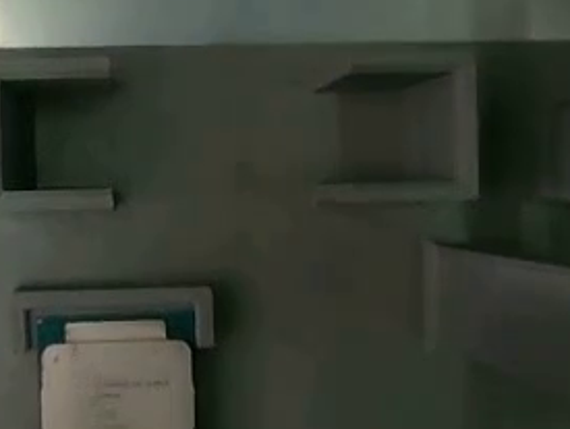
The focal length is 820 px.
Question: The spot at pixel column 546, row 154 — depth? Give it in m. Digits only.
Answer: 0.263

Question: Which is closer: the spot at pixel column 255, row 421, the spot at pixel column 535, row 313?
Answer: spot at pixel column 535, row 313

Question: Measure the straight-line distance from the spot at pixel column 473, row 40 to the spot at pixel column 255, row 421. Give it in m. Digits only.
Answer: 0.133

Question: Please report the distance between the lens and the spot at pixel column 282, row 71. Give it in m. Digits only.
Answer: 0.248

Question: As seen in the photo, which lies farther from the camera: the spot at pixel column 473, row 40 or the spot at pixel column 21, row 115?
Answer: spot at pixel column 473, row 40

